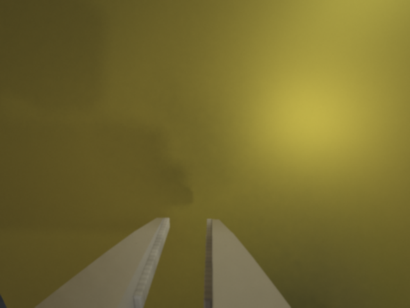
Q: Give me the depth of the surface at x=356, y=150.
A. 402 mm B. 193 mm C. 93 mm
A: C
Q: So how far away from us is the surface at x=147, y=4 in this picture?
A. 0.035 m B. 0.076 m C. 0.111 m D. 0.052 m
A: B
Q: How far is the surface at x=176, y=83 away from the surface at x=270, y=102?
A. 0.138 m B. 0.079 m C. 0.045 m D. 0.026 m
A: C
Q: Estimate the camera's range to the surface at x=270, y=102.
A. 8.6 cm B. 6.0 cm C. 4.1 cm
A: A
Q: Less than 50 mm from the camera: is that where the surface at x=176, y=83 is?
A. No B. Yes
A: A
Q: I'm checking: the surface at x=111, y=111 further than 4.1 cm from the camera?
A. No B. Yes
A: B
